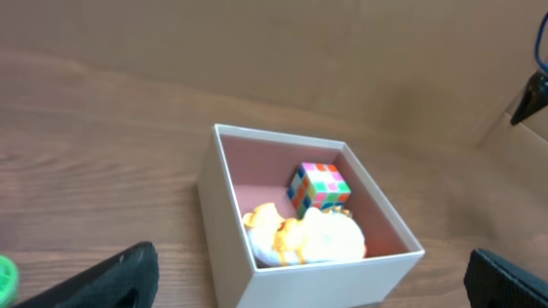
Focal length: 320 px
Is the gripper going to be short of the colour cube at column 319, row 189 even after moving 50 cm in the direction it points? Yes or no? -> no
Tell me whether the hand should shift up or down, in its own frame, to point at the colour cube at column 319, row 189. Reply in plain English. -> Go down.
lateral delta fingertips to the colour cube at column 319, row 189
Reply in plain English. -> About 0.8 cm right.
